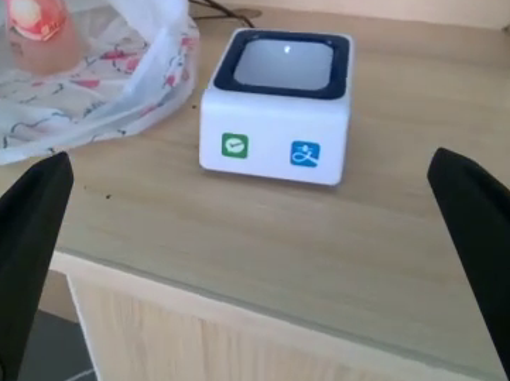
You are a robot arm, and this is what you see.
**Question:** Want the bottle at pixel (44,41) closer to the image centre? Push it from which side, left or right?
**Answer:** Left

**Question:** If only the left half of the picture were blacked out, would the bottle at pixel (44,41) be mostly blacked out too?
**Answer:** Yes

